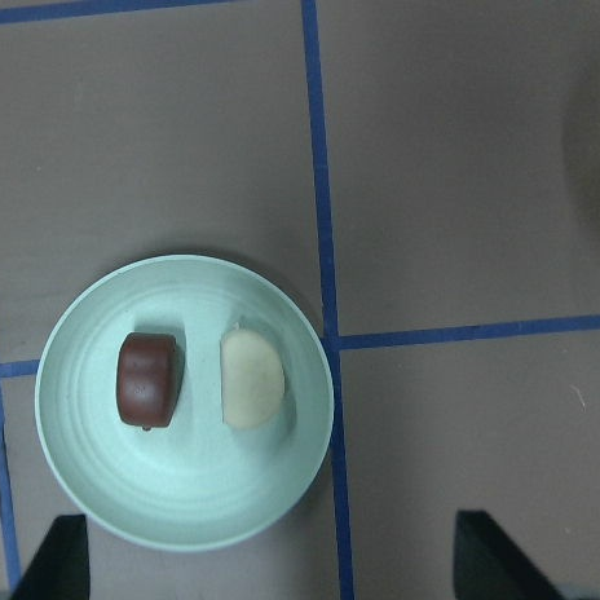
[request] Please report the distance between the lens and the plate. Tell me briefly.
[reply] It's roughly 0.431 meters from the lens.
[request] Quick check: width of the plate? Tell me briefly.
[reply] Roughly 0.201 meters.
